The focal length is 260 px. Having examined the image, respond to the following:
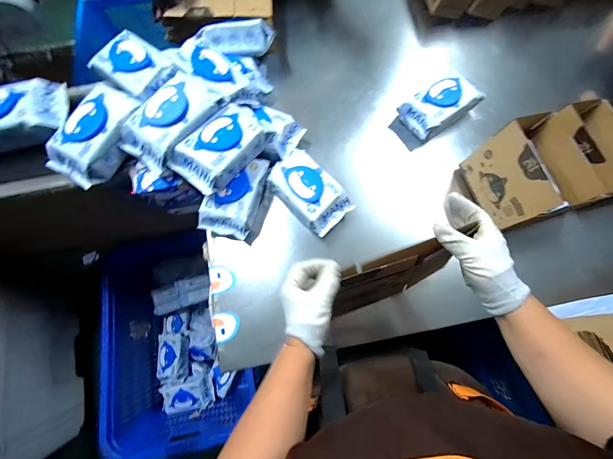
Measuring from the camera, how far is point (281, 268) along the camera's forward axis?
626mm

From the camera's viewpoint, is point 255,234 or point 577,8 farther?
point 577,8

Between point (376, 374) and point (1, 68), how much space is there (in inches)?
58.41

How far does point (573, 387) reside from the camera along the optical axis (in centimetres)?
29.4

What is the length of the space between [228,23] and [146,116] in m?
0.362

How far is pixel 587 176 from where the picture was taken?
1.606 feet

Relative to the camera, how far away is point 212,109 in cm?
54.0

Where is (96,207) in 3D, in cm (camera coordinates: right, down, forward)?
(-115.6, -12.3, 144.0)

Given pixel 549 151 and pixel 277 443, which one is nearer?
pixel 277 443

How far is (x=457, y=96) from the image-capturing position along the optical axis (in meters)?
0.647

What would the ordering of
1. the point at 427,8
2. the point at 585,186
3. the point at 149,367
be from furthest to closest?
the point at 149,367
the point at 427,8
the point at 585,186

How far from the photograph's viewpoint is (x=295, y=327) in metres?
0.362

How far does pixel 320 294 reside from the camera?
0.365 meters

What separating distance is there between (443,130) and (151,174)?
2.248 feet

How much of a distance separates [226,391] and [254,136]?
40.88 inches

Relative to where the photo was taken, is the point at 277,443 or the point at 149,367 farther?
the point at 149,367

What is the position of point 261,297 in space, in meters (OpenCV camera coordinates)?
(-0.103, 0.158, 0.604)

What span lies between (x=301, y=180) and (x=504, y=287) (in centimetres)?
40.4

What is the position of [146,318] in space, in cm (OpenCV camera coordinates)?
(-66.5, 37.1, 108.9)

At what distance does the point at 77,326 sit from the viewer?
1188 millimetres

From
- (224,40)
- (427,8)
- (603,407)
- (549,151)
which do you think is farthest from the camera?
(427,8)

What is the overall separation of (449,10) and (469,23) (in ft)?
0.292

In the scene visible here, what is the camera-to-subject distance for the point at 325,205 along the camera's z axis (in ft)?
1.887
